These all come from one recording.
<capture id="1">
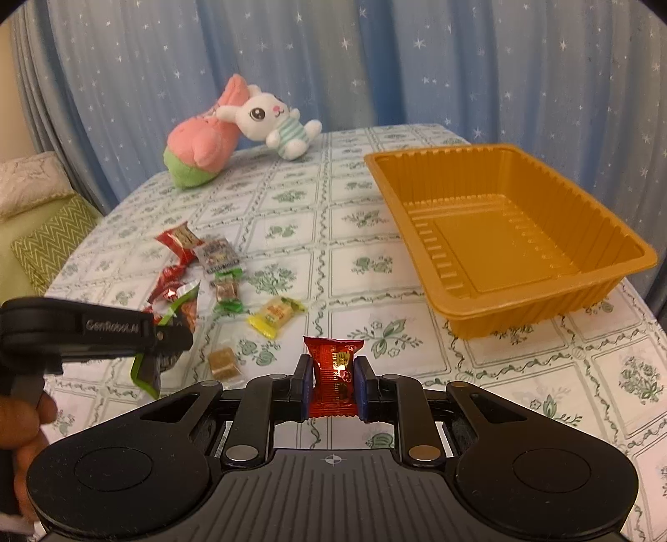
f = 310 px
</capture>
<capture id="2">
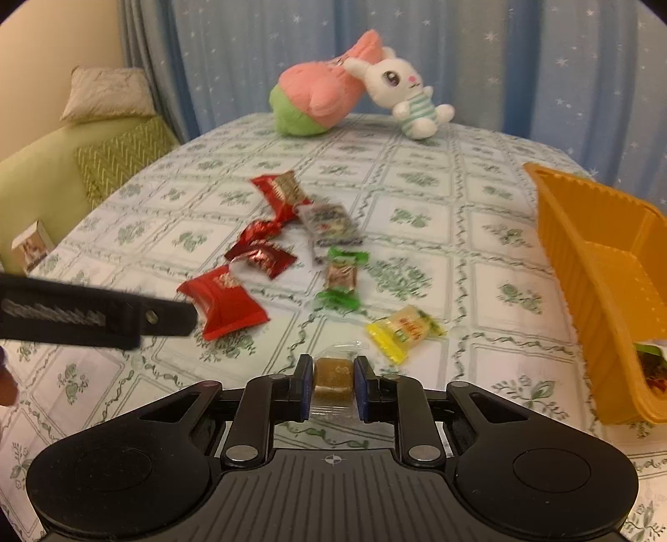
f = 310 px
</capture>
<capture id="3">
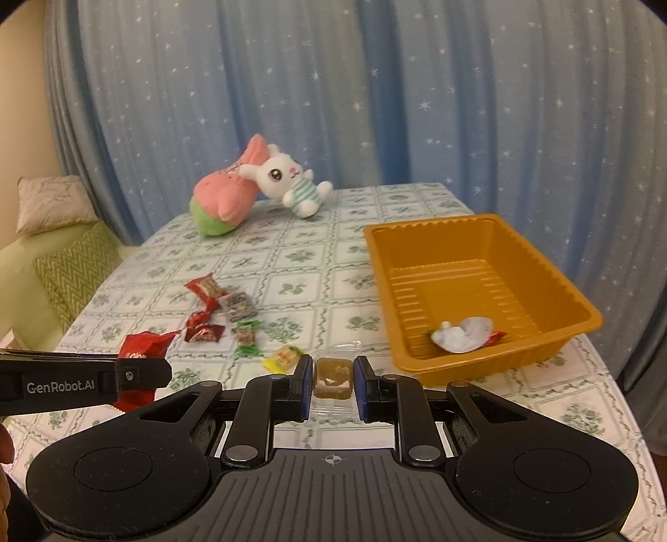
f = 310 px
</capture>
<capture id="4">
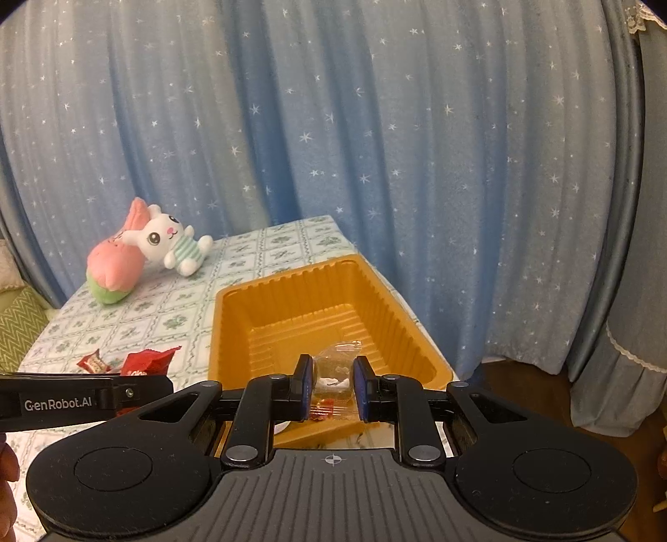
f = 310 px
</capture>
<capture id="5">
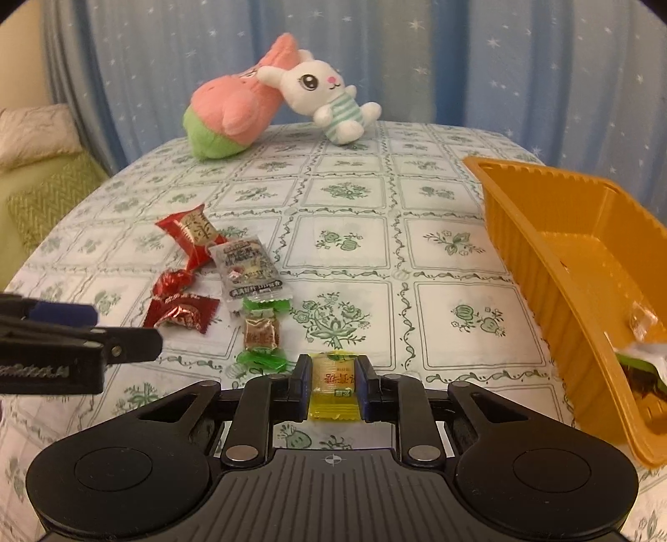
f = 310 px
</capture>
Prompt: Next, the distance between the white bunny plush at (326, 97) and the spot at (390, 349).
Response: 0.387 m

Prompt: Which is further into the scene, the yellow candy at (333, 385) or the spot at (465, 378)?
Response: The spot at (465, 378)

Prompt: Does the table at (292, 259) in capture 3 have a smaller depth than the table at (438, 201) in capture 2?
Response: Nope

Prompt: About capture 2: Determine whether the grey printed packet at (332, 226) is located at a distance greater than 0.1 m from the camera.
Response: Yep

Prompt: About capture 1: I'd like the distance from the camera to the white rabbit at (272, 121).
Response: 0.503 m

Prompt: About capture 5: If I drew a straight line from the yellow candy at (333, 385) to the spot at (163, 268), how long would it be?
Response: 0.204 m

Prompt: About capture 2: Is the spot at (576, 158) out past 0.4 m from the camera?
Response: Yep

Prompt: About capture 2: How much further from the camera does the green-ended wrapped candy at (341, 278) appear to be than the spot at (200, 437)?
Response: 0.145 m

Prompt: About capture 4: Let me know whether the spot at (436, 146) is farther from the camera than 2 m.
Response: Nope

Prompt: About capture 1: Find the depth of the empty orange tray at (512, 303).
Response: 0.149 m

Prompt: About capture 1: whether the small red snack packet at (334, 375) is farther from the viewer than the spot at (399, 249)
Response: Nope

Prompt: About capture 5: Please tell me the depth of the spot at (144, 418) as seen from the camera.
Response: 0.066 m

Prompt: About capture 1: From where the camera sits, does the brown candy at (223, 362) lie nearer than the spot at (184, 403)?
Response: Nope

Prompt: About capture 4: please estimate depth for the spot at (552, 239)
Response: 0.839 m

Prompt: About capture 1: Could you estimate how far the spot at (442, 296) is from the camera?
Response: 0.162 m

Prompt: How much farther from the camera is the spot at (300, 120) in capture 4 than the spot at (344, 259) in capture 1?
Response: 0.418 m

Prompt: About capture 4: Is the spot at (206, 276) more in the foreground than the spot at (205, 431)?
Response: Nope

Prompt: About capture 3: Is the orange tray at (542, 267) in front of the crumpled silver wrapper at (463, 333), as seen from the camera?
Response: Nope

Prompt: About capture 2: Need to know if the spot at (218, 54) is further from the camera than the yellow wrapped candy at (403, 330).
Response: Yep

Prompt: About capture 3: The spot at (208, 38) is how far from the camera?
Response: 0.715 m

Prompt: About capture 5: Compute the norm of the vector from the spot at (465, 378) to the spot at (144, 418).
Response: 0.155 m

